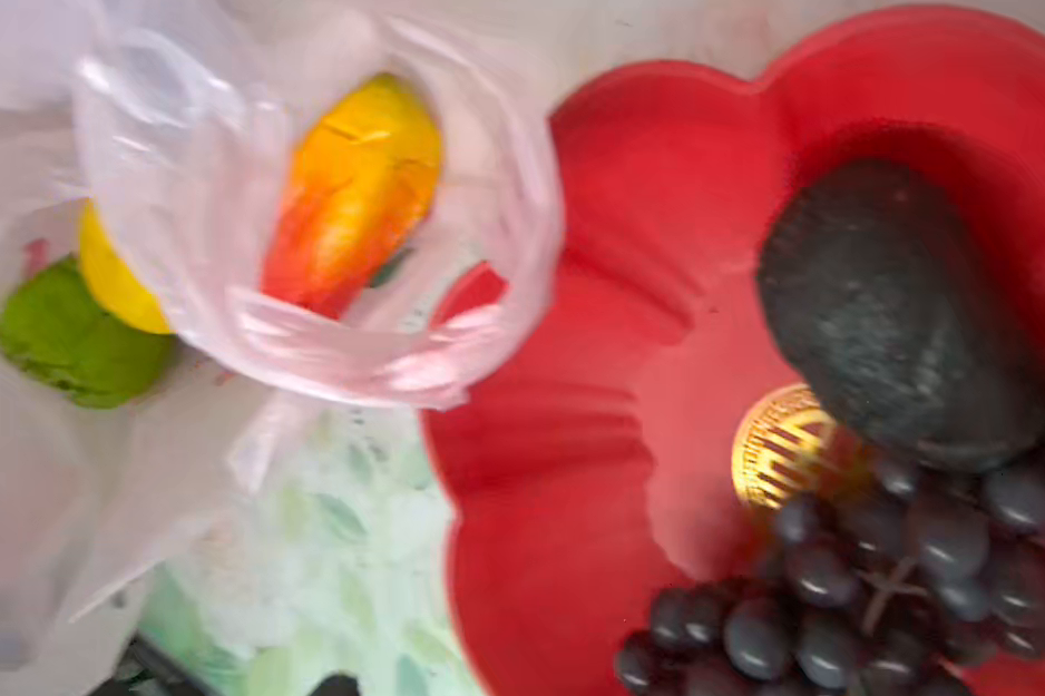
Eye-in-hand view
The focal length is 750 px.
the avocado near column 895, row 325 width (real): 1.8 in
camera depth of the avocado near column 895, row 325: 6.6 in
